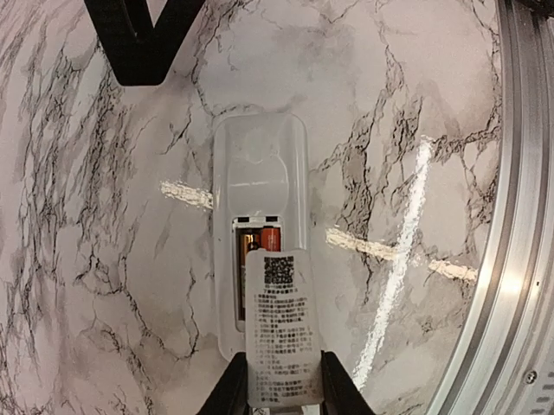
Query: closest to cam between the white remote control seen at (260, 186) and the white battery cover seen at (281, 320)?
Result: Should be the white battery cover.
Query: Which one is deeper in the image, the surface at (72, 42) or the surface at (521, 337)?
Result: I'd go with the surface at (72, 42).
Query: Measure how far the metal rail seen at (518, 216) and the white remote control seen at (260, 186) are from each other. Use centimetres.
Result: Roughly 16.1 cm.
